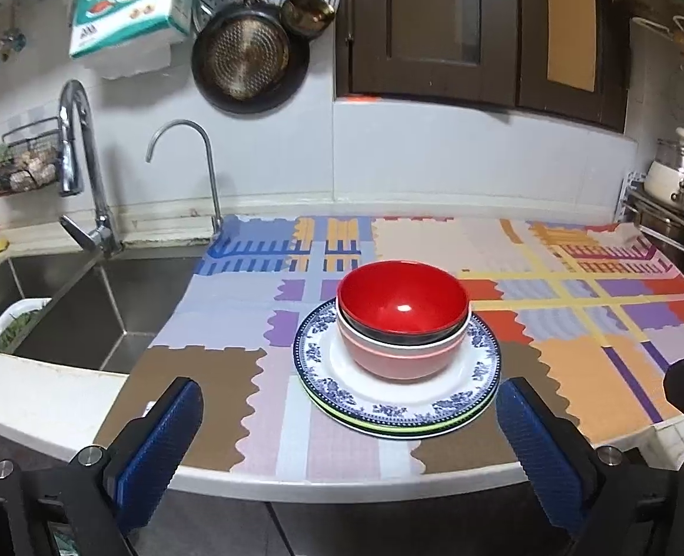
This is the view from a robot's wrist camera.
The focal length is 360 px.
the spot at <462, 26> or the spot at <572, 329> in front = spot at <572, 329>
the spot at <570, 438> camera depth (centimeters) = 7.0
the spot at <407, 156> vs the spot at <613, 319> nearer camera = spot at <613, 319>
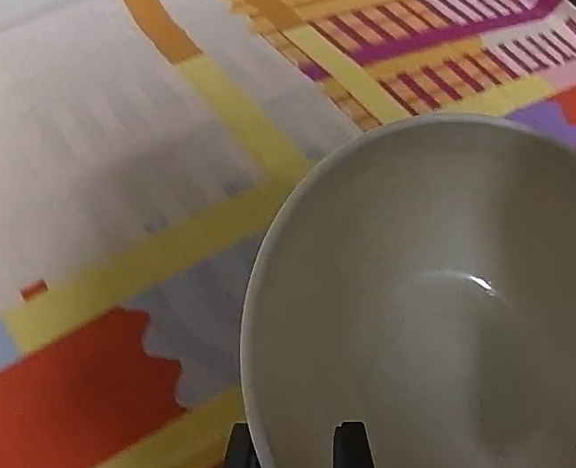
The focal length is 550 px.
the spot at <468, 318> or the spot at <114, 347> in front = spot at <468, 318>
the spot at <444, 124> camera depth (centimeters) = 14.0
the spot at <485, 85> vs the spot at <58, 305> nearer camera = spot at <58, 305>
